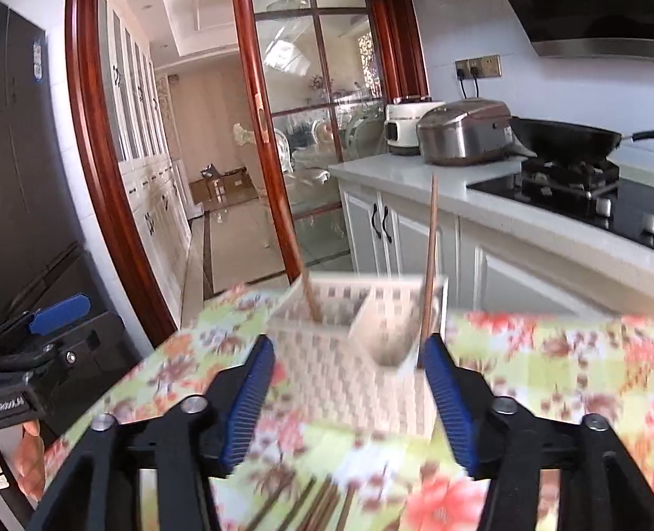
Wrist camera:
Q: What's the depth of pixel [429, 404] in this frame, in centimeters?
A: around 25.0 cm
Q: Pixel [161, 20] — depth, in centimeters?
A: around 226.9 cm
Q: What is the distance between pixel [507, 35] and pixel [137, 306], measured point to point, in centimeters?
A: around 190.2 cm
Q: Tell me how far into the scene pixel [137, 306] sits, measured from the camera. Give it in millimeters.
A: around 1312 mm
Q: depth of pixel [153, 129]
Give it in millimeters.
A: around 2585 mm
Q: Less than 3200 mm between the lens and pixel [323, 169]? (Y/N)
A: Y
